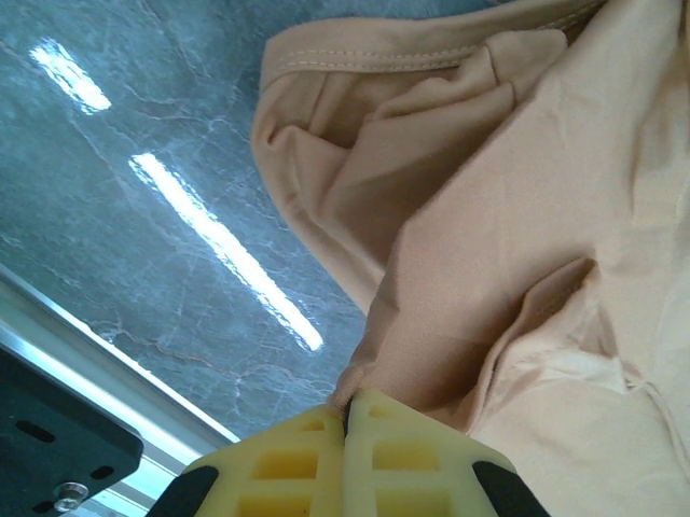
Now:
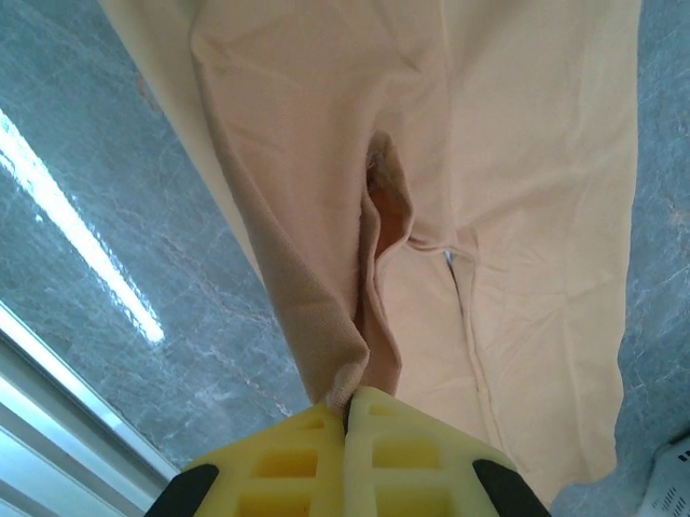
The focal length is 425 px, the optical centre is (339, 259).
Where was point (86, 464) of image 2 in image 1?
out of view
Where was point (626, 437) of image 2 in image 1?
out of view
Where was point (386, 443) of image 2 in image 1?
on the gripper
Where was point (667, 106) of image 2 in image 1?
out of view
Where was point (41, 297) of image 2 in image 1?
hidden
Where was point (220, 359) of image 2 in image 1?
hidden
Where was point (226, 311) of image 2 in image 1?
hidden
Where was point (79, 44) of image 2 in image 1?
[320, 302]
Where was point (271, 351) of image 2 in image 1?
hidden
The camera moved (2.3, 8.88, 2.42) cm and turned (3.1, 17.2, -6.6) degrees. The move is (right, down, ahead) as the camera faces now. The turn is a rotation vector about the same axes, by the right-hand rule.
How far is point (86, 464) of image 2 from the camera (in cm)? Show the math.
Same point in image 1: out of view, so can't triangulate
Depth: about 21.4 cm
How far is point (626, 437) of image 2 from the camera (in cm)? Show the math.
Same point in image 1: out of view, so can't triangulate
Depth: about 45.3 cm
